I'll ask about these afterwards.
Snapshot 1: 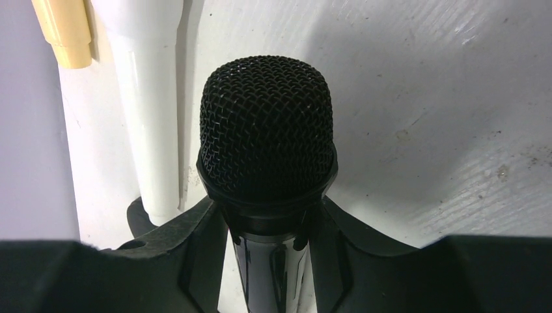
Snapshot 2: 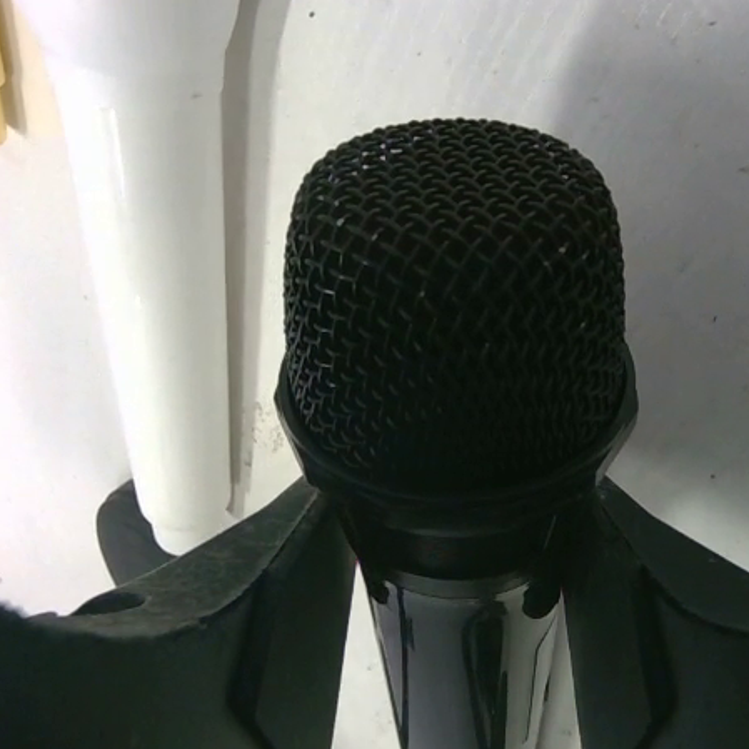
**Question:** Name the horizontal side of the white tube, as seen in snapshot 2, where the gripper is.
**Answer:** Right.

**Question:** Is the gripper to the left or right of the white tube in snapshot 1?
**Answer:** Right.

